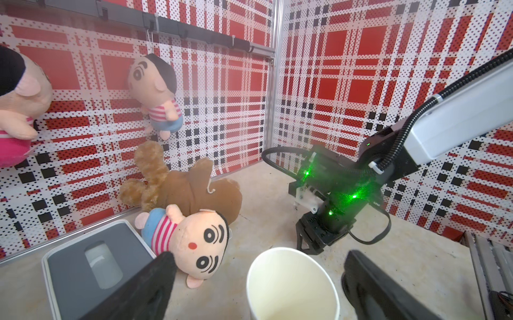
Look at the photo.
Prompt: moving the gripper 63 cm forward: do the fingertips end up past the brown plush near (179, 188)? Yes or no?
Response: Yes.

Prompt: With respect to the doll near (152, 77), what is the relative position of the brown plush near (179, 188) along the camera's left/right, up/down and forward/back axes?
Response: Right by 5.2 cm, down by 23.2 cm, forward by 1.6 cm.

